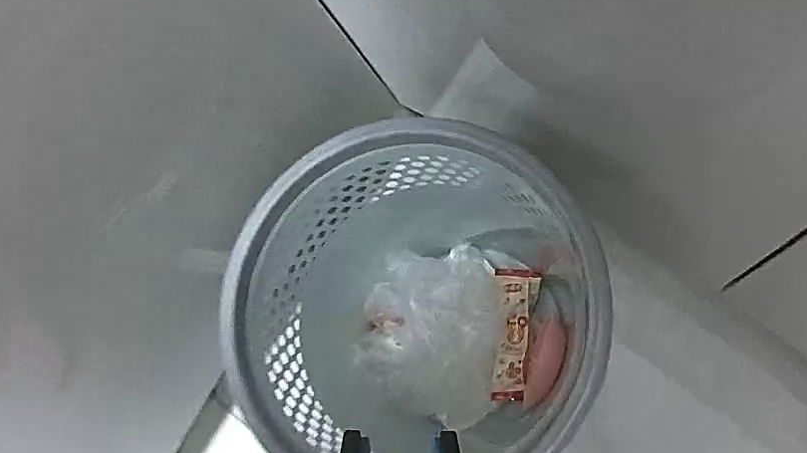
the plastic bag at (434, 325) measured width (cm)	12.4
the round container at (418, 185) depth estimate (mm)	476
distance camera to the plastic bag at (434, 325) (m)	0.572
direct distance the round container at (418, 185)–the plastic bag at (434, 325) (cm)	14.8
